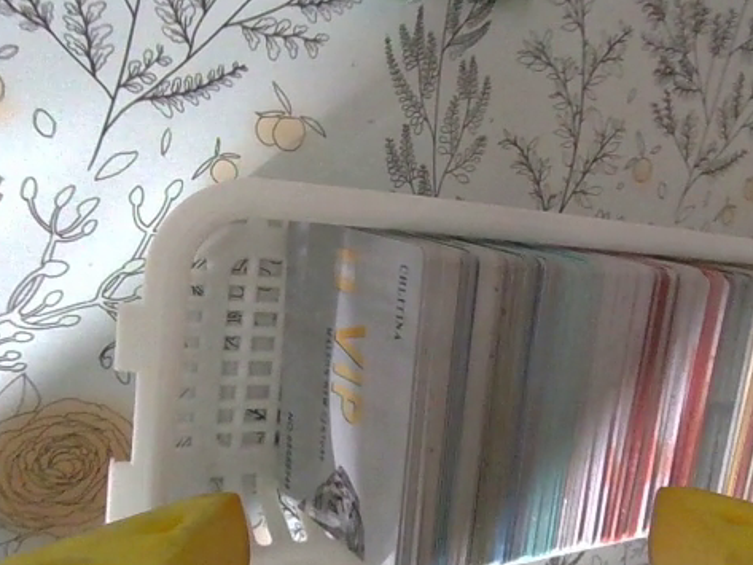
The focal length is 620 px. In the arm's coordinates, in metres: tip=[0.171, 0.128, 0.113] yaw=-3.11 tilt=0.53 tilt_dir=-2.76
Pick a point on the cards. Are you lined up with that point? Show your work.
Cards: at (597, 413)
Going straight down, the gripper lands at: (277, 330)
Error right in the picture ≈ 0.071 m
Error up in the picture ≈ -0.020 m
Picture right, in the arm's axes = (cos(yaw), sin(yaw)) = (cos(-3.11), sin(-3.11)) = (-1.000, -0.032)
Picture up, in the arm's axes = (-sin(yaw), cos(yaw)) = (0.032, -1.000)
Move = error right × picture right + error up × picture up = 0.071 × (-1.000, -0.032) + (-0.020) × (0.032, -1.000) = (-0.072, 0.018) m
Target = tip + move = (0.171, 0.128) + (-0.072, 0.018) = (0.099, 0.146) m
Distance to move = √((-0.072)² + 0.018²) = 0.074 m
Lined up (within 0.02 m)? 0.074 ≥ 0.02, so no
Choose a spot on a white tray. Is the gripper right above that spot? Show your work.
White tray: at (198, 362)
Going straight down, the gripper lands at: (277, 330)
Error right in the picture ≈ -0.022 m
Error up in the picture ≈ -0.006 m
Picture right, in the arm's axes = (cos(yaw), sin(yaw)) = (cos(-3.11), sin(-3.11)) = (-1.000, -0.032)
Picture up, in the arm's axes = (-sin(yaw), cos(yaw)) = (0.032, -1.000)
Move = error right × picture right + error up × picture up = -0.022 × (-1.000, -0.032) + (-0.006) × (0.032, -1.000) = (0.022, 0.007) m
Target = tip + move = (0.171, 0.128) + (0.022, 0.007) = (0.193, 0.135) m
Distance to move = √(0.022² + 0.007²) = 0.023 m
Lined up (within 0.02 m)? 0.023 ≥ 0.02, so no
